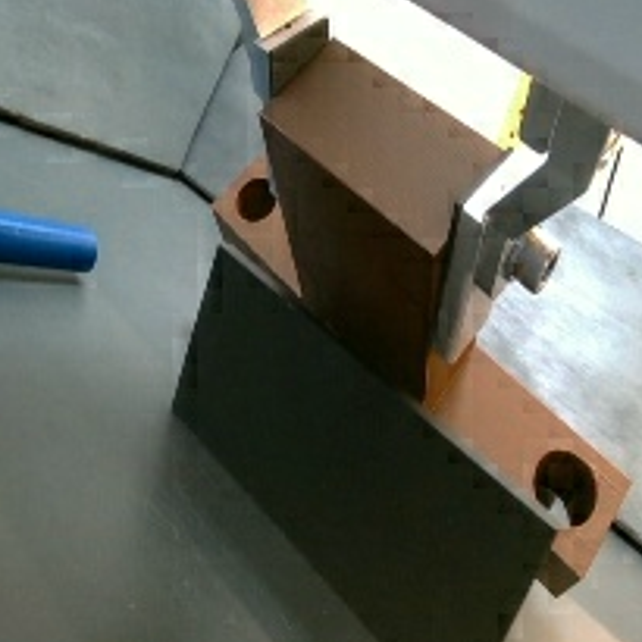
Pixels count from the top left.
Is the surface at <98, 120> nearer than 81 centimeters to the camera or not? yes
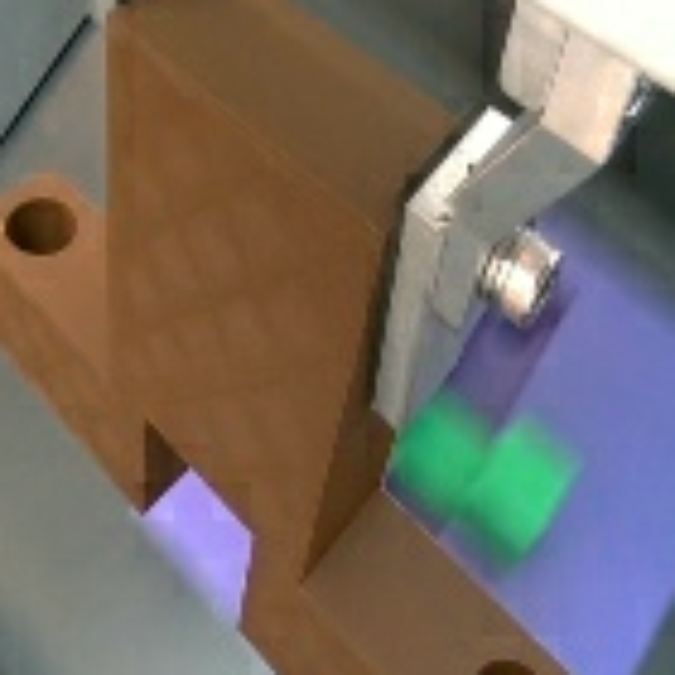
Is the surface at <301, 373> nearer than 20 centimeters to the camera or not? yes
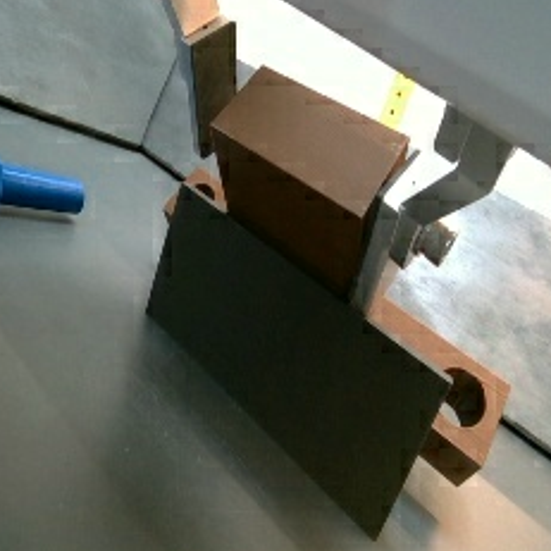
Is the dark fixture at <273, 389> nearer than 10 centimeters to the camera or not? no
